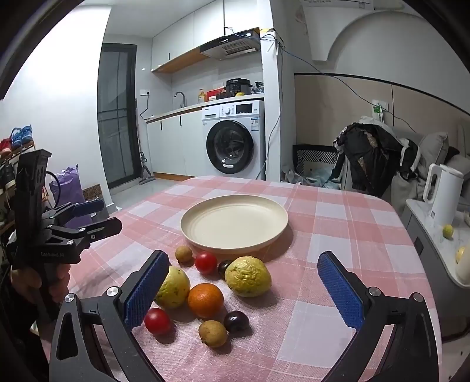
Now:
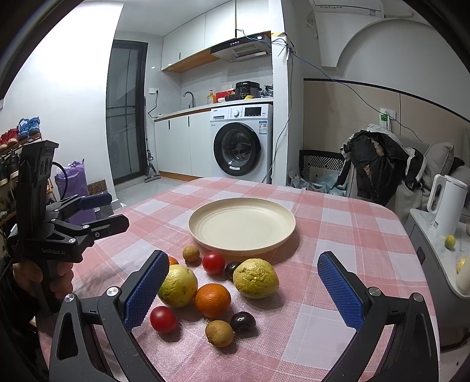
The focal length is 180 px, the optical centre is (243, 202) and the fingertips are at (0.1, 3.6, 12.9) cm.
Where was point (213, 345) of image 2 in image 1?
[207, 345]
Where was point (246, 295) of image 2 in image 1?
[238, 294]
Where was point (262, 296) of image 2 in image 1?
[255, 295]
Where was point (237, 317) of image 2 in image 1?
[230, 316]
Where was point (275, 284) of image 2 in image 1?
[267, 281]
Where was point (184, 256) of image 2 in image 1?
[177, 256]
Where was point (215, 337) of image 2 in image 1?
[208, 337]
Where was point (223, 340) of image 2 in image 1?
[216, 340]
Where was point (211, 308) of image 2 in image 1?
[203, 308]
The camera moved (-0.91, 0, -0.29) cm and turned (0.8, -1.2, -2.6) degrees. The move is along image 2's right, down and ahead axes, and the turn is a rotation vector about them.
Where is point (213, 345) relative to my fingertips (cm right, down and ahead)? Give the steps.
In image 1: (207, 345)
Lens distortion: too large to triangulate
Estimated depth: about 12.7 cm
Right of the camera: about -2.8 cm
Down from the camera: about 13.3 cm
From the fingertips = (right, down, depth) - fingertips = (-2.8, 13.3, 12.7) - (0.1, 3.6, 12.9) = (-2.9, 9.7, -0.2) cm
Would closing now pinch that exact spot? no
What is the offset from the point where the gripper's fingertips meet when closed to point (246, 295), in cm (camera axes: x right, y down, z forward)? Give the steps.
In image 1: (238, 294)
Lens distortion: small
With the camera's turn undone = (238, 294) rotated by (-0.8, 1.2, 2.6) degrees = (237, 297)
Shift in x = 237 - 246 = -9 px, too small to triangulate
Estimated depth: about 18.1 cm
Right of the camera: about 0.3 cm
Down from the camera: about 10.3 cm
From the fingertips = (right, down, depth) - fingertips = (0.3, 10.3, 18.1) - (0.1, 3.6, 12.9) = (0.2, 6.7, 5.2) cm
Would closing now pinch that exact spot? no
